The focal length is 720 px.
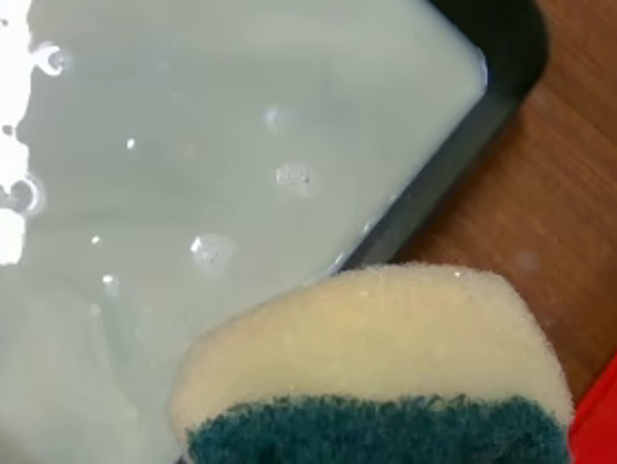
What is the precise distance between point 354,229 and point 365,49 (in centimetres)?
7.5

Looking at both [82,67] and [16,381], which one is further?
[82,67]

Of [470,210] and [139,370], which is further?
[470,210]

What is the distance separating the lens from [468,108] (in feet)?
0.99

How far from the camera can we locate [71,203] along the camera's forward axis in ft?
0.86

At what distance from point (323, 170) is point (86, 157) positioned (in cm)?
8.8

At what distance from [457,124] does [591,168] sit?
6.7 centimetres

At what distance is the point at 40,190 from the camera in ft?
0.86

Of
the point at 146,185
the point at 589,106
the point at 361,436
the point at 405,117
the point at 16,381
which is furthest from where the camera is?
the point at 589,106

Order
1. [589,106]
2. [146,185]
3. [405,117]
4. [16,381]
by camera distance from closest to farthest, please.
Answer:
[16,381], [146,185], [405,117], [589,106]

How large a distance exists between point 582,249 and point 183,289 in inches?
6.73

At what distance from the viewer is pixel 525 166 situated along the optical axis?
1.006 feet

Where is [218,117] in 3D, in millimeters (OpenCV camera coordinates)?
(-34, -43, 279)

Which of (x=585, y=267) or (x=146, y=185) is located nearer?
(x=146, y=185)

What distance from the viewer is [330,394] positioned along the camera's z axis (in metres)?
0.07

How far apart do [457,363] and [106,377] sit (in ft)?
0.66

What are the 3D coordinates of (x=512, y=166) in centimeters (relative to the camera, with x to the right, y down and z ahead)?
(8.8, -2.8, 30.6)

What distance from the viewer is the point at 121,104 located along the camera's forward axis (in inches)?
10.74

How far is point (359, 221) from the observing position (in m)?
0.28

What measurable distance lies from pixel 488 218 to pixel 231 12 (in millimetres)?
133

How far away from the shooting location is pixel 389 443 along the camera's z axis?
0.07 metres

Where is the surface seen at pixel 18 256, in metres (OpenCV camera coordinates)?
(-0.101, 0.009, 0.256)

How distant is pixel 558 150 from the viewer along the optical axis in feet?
1.02
